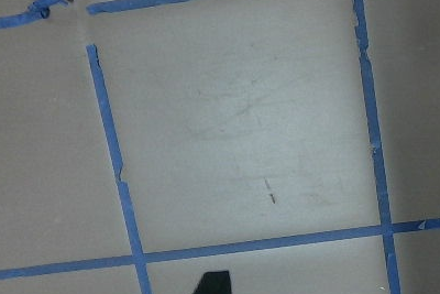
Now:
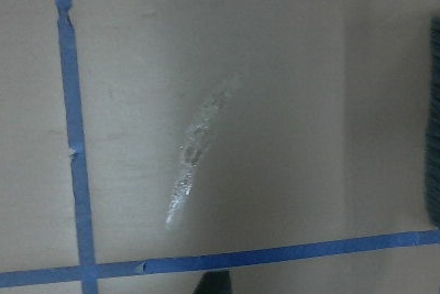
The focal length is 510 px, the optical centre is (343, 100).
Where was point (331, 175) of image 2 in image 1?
out of view
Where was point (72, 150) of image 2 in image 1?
[373, 146]
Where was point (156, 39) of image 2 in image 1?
[427, 64]
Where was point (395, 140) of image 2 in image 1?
out of view
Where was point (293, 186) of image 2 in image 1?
out of view
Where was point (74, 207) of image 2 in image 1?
[375, 186]
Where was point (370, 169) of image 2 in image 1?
out of view
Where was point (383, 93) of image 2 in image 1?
out of view
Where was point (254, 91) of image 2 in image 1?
out of view
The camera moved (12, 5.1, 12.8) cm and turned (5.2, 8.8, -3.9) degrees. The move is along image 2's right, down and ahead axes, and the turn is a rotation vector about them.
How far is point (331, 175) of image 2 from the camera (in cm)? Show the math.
Same point in image 1: out of view, so can't triangulate
Estimated depth ≈ 33.6 cm
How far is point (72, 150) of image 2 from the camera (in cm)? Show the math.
Same point in image 1: (373, 146)
Lens distortion: small
With the camera's turn undone = (373, 146) rotated by (-5.2, -8.8, 3.9) degrees = (290, 193)
Disparity in x = 290 − 72 = 218 px
Pixels from centre = 290 − 343 = -53 px
Depth = (focal length × move right − pixels from centre × move ahead) ÷ disparity = (510 × 12 − (-53) × 12.8) ÷ 218 = (6120 − (-678.4)) ÷ 218 = 6798.4 ÷ 218 = 31.2 cm
